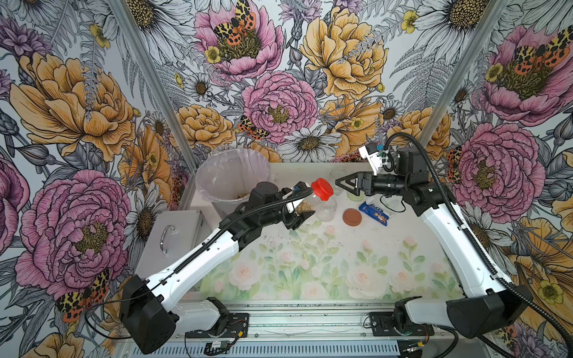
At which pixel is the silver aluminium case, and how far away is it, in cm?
(168, 229), 77.0 cm
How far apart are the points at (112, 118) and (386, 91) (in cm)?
101.1
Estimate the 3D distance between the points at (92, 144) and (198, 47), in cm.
48.8
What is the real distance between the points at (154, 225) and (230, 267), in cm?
31.6
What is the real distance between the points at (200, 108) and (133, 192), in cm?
45.1
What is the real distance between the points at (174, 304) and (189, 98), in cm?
84.3
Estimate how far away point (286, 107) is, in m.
1.020
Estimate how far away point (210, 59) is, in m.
0.862
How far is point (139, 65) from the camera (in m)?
0.831
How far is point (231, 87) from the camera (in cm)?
94.5
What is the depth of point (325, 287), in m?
0.834
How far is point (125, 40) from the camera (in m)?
0.765
